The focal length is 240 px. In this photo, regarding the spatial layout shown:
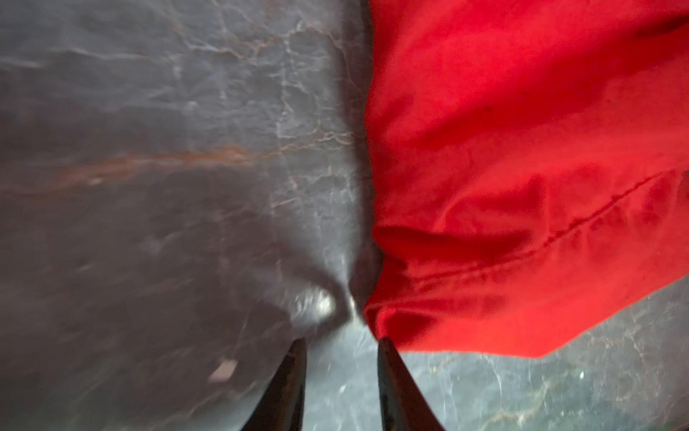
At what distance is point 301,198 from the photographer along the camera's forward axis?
3.78 inches

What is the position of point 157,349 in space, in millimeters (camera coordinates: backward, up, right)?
(-85, -44, -65)

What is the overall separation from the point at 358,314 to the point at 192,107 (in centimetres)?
10.0

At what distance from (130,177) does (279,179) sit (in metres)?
0.046

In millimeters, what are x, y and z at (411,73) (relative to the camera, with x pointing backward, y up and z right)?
(-93, 50, 27)

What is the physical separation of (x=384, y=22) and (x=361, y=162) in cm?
4.8

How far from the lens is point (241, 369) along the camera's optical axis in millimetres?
96

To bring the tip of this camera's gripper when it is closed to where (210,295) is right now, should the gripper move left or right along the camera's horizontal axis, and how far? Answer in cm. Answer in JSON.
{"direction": "left", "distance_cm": 4.8}

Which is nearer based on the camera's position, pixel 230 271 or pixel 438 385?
pixel 230 271

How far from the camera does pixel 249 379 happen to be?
97 mm

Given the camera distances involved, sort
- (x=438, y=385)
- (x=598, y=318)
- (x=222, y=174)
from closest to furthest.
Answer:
(x=222, y=174) → (x=438, y=385) → (x=598, y=318)

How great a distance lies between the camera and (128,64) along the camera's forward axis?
0.074 meters

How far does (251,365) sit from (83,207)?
7.6 cm

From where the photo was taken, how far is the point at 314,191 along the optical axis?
0.098 meters

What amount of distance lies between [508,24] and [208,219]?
5.26 inches

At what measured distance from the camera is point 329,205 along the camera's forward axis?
0.329 feet

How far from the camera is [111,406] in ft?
0.270

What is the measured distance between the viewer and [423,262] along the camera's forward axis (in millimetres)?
98

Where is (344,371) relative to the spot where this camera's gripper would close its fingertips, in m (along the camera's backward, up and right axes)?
(-0.018, -0.017, 0.002)

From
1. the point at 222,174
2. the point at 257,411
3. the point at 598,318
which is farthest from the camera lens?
the point at 598,318

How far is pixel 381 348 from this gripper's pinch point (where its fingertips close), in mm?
17

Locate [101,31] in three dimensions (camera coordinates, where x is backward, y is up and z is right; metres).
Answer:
(-0.071, 0.050, -0.070)

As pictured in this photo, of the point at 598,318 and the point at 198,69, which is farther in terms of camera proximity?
the point at 598,318

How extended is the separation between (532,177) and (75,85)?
16.0 centimetres

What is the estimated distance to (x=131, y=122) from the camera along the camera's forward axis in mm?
75

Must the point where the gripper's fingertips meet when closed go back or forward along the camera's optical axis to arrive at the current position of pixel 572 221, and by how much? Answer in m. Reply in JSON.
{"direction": "forward", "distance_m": 0.018}
